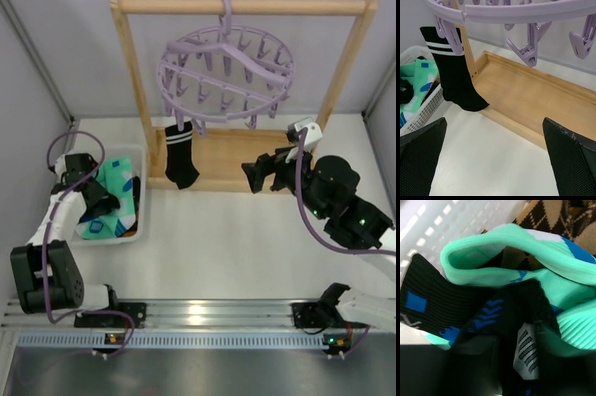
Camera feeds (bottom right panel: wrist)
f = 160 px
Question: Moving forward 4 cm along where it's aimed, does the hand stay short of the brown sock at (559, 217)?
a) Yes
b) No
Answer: a)

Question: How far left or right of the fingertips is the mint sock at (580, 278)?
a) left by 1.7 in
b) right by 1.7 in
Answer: b)

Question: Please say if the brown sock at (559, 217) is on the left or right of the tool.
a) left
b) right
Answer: b)

